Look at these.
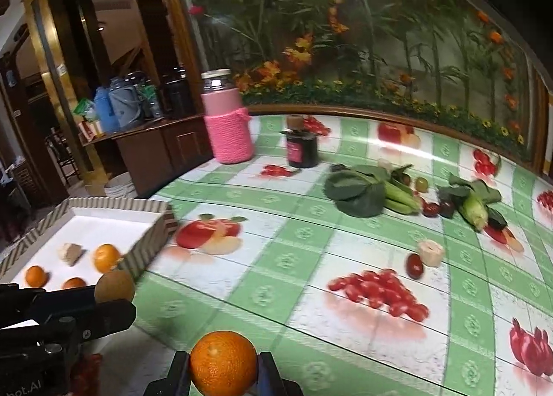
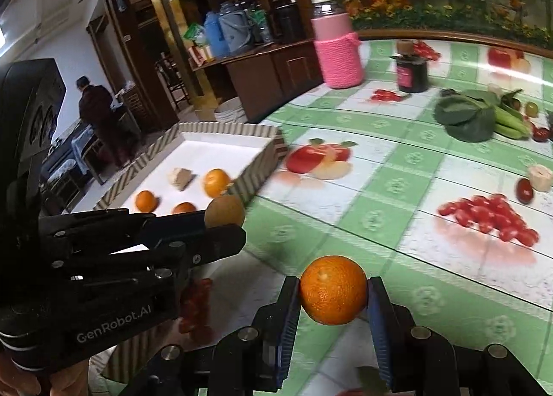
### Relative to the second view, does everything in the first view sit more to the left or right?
left

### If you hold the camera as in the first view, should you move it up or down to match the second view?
down

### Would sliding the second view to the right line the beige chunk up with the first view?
no

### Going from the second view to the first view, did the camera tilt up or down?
up

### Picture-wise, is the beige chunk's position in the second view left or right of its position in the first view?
right

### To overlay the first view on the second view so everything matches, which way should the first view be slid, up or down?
up

